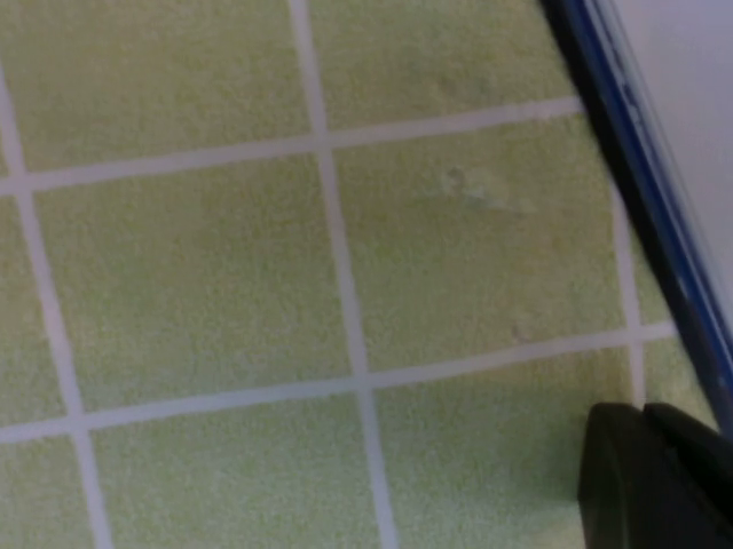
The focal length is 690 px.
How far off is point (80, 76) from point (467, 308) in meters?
0.077

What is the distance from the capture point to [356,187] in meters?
0.120

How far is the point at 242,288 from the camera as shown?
12.0 centimetres

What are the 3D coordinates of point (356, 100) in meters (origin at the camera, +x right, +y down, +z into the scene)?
(-0.001, -0.032, 0.119)

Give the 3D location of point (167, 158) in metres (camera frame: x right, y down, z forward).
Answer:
(-0.033, -0.021, 0.118)

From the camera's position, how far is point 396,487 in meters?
0.125

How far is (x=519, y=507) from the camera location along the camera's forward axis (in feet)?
0.413

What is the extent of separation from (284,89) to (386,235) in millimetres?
30

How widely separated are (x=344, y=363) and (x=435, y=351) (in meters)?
0.016

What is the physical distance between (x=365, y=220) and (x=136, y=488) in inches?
2.44

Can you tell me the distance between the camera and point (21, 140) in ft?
0.382

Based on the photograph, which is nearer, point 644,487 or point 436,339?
point 644,487

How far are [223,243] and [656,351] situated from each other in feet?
0.261

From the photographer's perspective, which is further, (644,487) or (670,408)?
(670,408)

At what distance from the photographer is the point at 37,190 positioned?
0.384ft

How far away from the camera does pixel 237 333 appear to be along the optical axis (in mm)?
121

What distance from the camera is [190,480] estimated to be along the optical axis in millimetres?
122

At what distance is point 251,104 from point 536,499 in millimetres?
86

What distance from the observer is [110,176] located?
0.386 feet

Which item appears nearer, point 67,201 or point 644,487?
point 644,487

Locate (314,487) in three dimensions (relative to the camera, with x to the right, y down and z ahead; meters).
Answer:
(-0.009, 0.036, 0.124)
